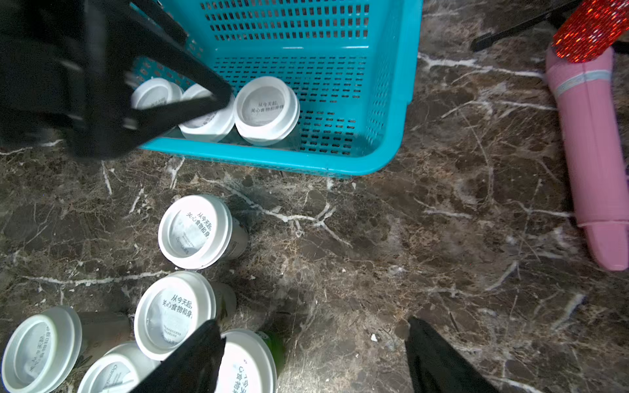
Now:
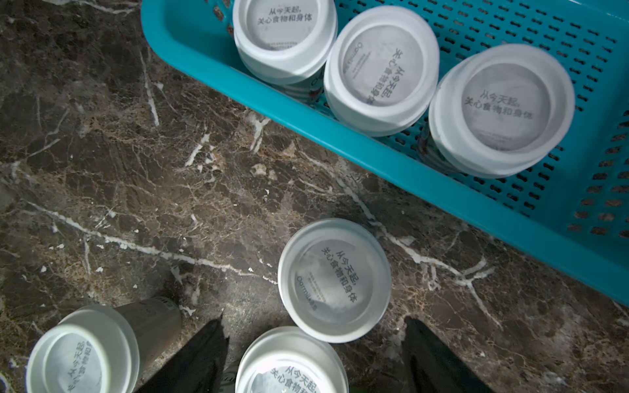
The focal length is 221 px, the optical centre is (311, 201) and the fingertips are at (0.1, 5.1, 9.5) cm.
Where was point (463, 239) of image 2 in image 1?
[312, 195]
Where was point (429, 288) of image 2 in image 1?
[297, 236]
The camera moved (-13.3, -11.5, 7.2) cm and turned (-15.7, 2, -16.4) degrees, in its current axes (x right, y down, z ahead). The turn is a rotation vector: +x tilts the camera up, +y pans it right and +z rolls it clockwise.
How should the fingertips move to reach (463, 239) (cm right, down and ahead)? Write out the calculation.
In image 1: (312, 195)
Lens distortion: small
Without the rotation = (312, 195) rotated by (15.7, -2, 16.4) degrees = (315, 133)
Disparity in x = 315 − 463 = -148 px
Pixels from centre = 315 − 311 = 4 px
Depth = (focal length × move right − pixels from centre × move ahead) / disparity = (221 × (-13.3) − 4 × 7.2) / (-148) = (-2939.3 − 28.8) / (-148) = -2968.1 / (-148) = 20.1 cm
Right of the camera ≈ 13.9 cm
Down from the camera ≈ 3.2 cm
From the fingertips = (right, down, depth) − fingertips = (13.9, 3.2, 20.1) − (0.1, 5.1, 9.5) = (13.8, -1.9, 10.6) cm
If I closed now, would that point be between the fingertips? no
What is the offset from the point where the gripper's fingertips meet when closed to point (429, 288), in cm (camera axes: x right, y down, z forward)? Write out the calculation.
In image 1: (297, 236)
Lens distortion: small
Without the rotation = (297, 236) rotated by (15.7, -2, 16.4) degrees = (289, 169)
Disparity in x = 289 − 429 = -140 px
Pixels from centre = 289 − 311 = -22 px
Depth = (focal length × move right − pixels from centre × move ahead) / disparity = (221 × (-13.3) − (-22) × 7.2) / (-140) = (-2939.3 − (-158.4)) / (-140) = -2780.9 / (-140) = 19.9 cm
Right of the camera ≈ 10.7 cm
Down from the camera ≈ 7.3 cm
From the fingertips = (right, down, depth) − fingertips = (10.7, 7.3, 19.9) − (0.1, 5.1, 9.5) = (10.6, 2.2, 10.4) cm
If I closed now, would that point be between the fingertips? no
